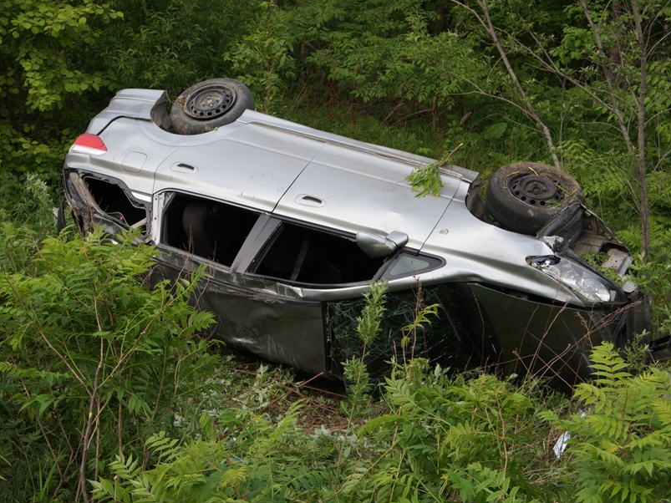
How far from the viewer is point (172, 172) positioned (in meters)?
5.00

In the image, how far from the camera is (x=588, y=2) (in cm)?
816

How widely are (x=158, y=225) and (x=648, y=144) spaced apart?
19.2 feet

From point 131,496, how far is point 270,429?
0.64 m

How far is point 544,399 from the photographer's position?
14.9ft

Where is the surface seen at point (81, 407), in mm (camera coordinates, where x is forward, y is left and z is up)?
(3185, 1118, -686)

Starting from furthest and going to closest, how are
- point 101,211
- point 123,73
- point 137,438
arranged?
point 123,73
point 101,211
point 137,438

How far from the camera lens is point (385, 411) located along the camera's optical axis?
415 centimetres

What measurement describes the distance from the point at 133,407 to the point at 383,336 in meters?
1.92

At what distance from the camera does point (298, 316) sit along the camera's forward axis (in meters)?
4.66

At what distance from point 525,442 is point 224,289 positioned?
7.71 feet

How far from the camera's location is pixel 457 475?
2.70 meters

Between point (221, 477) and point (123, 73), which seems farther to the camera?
point (123, 73)

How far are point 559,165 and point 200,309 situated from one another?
11.2ft

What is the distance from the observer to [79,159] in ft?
17.3

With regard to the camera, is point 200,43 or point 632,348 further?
point 200,43

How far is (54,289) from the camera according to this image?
3048mm

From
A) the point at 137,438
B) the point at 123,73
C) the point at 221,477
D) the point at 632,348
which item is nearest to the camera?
the point at 221,477

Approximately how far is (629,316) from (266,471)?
2769mm

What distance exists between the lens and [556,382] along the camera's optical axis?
15.2 ft

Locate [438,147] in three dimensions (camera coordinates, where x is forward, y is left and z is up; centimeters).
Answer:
(864, -123, 124)

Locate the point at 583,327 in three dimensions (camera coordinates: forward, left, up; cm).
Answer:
(424, -145, -45)

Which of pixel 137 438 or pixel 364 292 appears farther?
pixel 364 292
